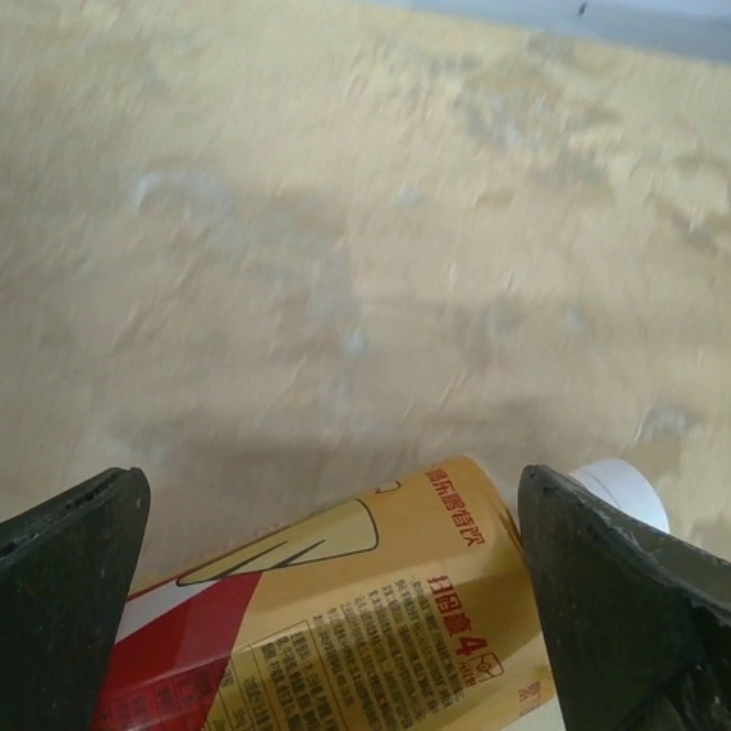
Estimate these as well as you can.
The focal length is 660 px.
fingertips → the bottle at (347, 609)	3 centimeters
